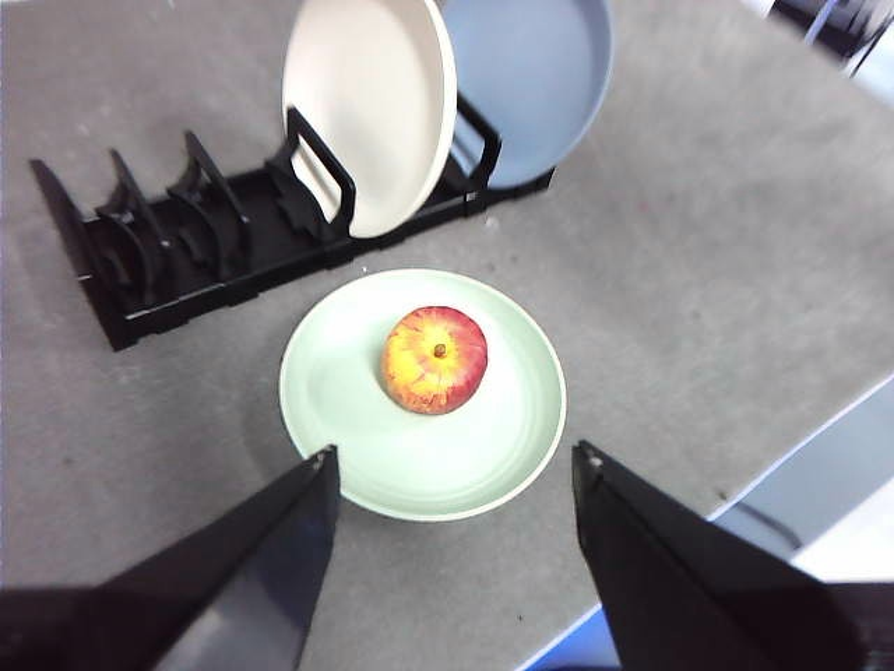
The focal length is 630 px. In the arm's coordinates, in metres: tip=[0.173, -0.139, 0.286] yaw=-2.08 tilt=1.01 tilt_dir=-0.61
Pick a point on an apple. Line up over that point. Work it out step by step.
Apple: at (436, 348)
Where the gripper would land: below the picture
Gap right in the picture ~ 0.018 m
Gap up in the picture ~ 0.177 m
Picture right, in the arm's axes = (cos(yaw), sin(yaw)) = (cos(-2.08), sin(-2.08)) = (-0.487, -0.873)
Picture up, in the arm's axes = (-sin(yaw), cos(yaw)) = (0.873, -0.487)
Move = gap right * picture right + gap up * picture up = 0.018 * (-0.487, -0.873) + 0.177 * (0.873, -0.487) = (0.146, -0.102) m
New position = tip + move = (0.173, -0.139) + (0.146, -0.102) = (0.319, -0.241) m
Distance to move = sqrt(0.146**2 + (-0.102)**2) = 0.178 m
Lined up to begin with (within 0.02 m)? 0.178 >= 0.02, so no
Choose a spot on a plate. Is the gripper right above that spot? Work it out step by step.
Plate: at (454, 464)
Where the gripper would land: below the picture
Gap right in the picture ~ 0.039 m
Gap up in the picture ~ 0.129 m
Picture right, in the arm's axes = (cos(yaw), sin(yaw)) = (cos(-2.08), sin(-2.08)) = (-0.487, -0.873)
Picture up, in the arm's axes = (-sin(yaw), cos(yaw)) = (0.873, -0.487)
Move = gap right * picture right + gap up * picture up = 0.039 * (-0.487, -0.873) + 0.129 * (0.873, -0.487) = (0.094, -0.097) m
New position = tip + move = (0.173, -0.139) + (0.094, -0.097) = (0.267, -0.236) m
Distance to move = sqrt(0.094**2 + (-0.097)**2) = 0.135 m
Lined up (within 0.02 m)? 0.135 >= 0.02, so no
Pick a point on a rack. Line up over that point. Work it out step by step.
Rack: at (253, 248)
Where the gripper would land: below the picture
Gap right in the picture ~ -0.114 m
Gap up in the picture ~ 0.268 m
Picture right, in the arm's axes = (cos(yaw), sin(yaw)) = (cos(-2.08), sin(-2.08)) = (-0.487, -0.873)
Picture up, in the arm's axes = (-sin(yaw), cos(yaw)) = (0.873, -0.487)
Move = gap right * picture right + gap up * picture up = -0.114 * (-0.487, -0.873) + 0.268 * (0.873, -0.487) = (0.289, -0.031) m
New position = tip + move = (0.173, -0.139) + (0.289, -0.031) = (0.462, -0.170) m
Distance to move = sqrt(0.289**2 + (-0.031)**2) = 0.291 m
Lined up to begin with (within 0.02 m)? 0.291 >= 0.02, so no
